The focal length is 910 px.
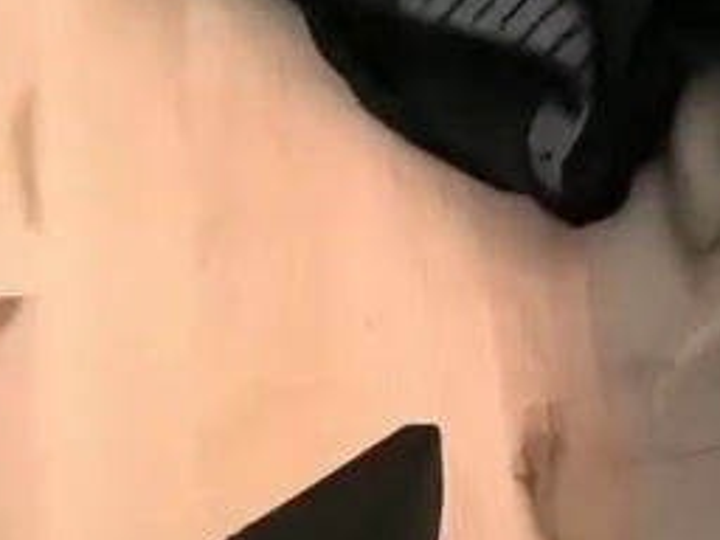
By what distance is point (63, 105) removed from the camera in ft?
1.036

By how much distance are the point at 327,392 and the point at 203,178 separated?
8.0 cm

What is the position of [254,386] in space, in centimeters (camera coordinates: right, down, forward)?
(-3.1, 3.6, 29.1)

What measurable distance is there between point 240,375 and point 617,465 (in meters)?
0.123

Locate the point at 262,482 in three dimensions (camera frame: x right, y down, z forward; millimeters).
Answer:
(-28, 65, 283)

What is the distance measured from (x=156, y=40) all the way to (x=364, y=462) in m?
0.256

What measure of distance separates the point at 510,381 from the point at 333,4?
0.444ft

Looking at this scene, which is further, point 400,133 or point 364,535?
point 400,133

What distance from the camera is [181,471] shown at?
0.929 ft

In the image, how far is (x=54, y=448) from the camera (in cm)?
28.4

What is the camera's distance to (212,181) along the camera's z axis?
0.310 metres

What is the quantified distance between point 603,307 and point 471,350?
47 mm

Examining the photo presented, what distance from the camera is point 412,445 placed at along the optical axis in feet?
0.317

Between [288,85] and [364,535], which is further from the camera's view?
[288,85]

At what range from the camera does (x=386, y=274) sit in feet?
0.991

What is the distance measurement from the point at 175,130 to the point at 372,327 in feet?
0.295

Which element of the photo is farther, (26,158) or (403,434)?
(26,158)

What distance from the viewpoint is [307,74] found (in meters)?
0.321

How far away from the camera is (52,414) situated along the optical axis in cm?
28.7

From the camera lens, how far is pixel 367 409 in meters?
0.289

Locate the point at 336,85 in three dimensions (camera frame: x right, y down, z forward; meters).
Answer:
(-0.006, -0.062, 0.320)
